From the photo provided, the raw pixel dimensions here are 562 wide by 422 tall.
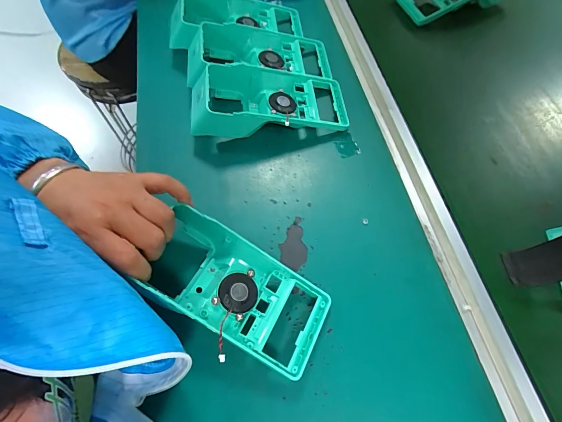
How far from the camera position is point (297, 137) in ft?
1.297

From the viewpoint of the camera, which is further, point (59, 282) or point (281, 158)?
point (281, 158)

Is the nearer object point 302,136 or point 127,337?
point 127,337

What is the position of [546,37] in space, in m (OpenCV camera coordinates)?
(0.399, -0.260, 0.479)

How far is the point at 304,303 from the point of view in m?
0.305

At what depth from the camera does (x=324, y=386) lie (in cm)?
27.4

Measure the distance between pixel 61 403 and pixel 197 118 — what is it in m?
0.279

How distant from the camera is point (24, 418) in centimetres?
18.0

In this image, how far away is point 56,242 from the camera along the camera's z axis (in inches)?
8.38

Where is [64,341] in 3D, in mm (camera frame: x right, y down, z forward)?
(-128, 77, 189)

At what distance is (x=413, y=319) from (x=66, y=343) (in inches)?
10.80

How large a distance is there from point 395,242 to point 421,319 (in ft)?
0.255

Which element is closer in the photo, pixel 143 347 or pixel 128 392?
pixel 143 347

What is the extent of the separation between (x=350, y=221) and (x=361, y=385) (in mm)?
154

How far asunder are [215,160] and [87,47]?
0.585 m

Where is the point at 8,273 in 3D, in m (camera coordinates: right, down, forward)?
(-0.160, 0.037, 0.187)

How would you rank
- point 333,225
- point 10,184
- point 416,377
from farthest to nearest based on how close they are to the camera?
point 333,225 > point 416,377 > point 10,184

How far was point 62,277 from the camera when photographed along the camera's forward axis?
20.1 cm

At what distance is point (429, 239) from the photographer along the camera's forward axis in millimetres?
336

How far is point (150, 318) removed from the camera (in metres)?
0.219

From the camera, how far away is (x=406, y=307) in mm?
303

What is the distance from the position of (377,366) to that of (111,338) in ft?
0.706

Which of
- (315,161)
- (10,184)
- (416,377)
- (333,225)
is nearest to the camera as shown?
(10,184)
